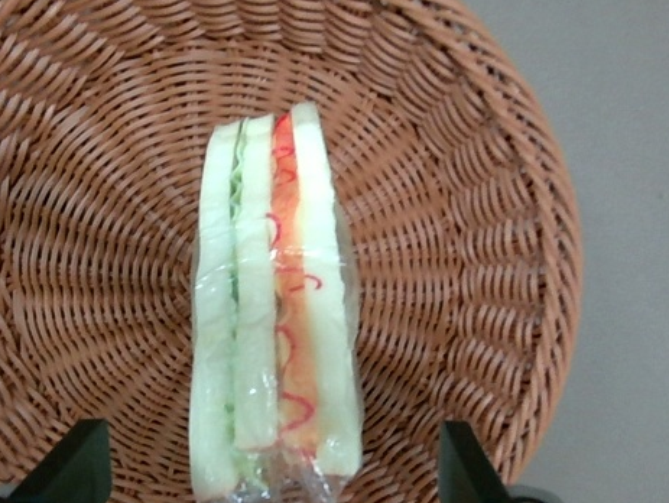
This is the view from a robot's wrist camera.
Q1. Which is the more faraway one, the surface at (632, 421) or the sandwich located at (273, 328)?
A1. the surface at (632, 421)

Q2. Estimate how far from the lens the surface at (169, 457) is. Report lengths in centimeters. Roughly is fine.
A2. 27 centimeters

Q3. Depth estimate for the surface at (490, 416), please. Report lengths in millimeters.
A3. 244 millimeters

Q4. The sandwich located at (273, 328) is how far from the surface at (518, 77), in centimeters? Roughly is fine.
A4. 13 centimeters

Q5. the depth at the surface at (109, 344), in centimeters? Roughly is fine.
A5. 27 centimeters

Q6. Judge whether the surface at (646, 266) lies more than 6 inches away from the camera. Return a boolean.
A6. true

